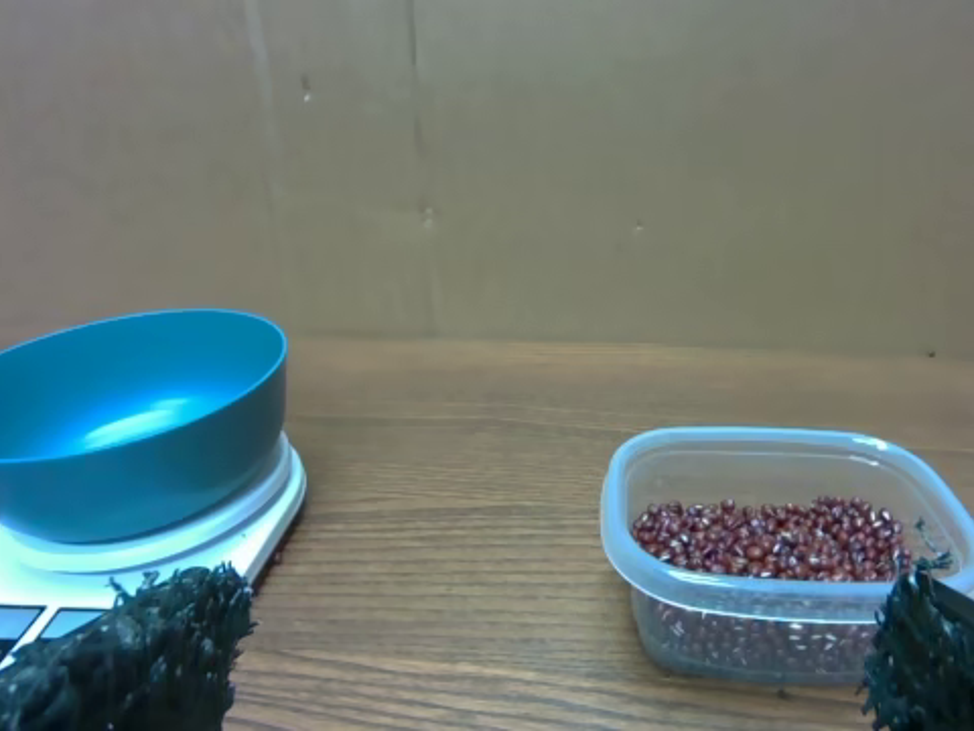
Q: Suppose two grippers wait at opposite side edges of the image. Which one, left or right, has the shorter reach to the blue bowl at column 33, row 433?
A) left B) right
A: A)
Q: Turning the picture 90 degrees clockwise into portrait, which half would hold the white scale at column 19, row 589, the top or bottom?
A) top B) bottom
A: A)
